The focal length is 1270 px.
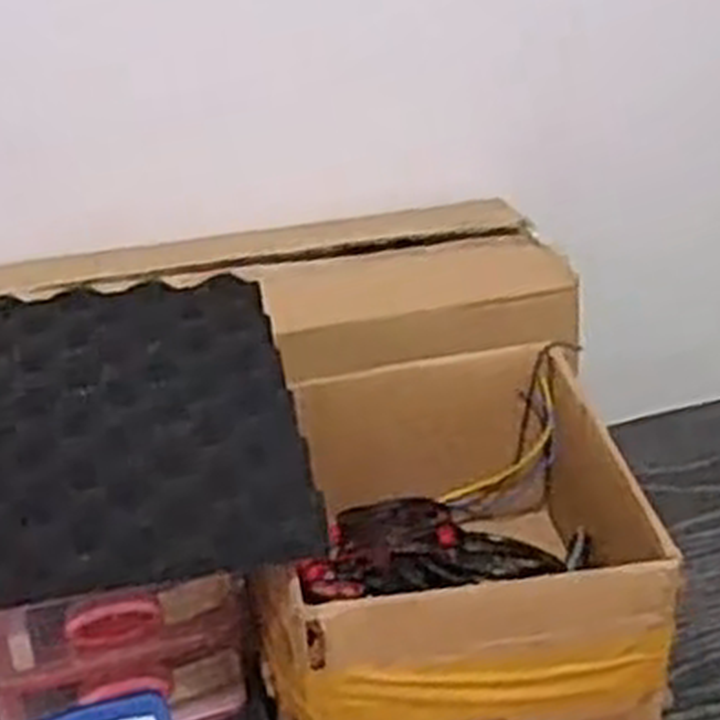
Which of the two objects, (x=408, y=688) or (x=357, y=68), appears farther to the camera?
(x=357, y=68)

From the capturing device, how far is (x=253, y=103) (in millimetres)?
1505

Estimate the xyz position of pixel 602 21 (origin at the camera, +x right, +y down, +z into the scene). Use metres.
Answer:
(0.279, -0.391, 1.436)

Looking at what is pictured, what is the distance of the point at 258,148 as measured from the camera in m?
1.520

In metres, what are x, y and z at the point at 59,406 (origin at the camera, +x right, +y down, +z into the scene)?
(-0.160, 0.024, 0.683)

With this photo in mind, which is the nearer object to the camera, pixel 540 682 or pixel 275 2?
pixel 540 682

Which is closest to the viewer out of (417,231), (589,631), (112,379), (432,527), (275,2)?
(589,631)

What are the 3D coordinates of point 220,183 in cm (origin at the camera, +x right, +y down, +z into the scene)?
(-16.9, -21.4, 153.3)

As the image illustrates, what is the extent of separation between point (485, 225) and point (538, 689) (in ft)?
2.104

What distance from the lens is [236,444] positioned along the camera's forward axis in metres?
0.659

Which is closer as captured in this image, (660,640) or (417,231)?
(660,640)

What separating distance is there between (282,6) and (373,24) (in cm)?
10.9

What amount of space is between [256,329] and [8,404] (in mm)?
145

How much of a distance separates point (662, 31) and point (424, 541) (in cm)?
87.0

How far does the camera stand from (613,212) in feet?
4.971

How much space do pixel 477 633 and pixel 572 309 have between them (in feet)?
1.773

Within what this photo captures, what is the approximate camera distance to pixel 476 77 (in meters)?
1.501

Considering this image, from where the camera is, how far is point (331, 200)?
154.7 centimetres

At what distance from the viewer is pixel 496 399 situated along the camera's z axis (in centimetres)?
80.7

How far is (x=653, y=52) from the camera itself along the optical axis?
1446mm

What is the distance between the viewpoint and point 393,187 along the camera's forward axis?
5.116ft

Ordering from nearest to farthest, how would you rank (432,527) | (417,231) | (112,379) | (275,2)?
(112,379) → (432,527) → (417,231) → (275,2)

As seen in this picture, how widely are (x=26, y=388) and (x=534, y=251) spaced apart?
22.90 inches
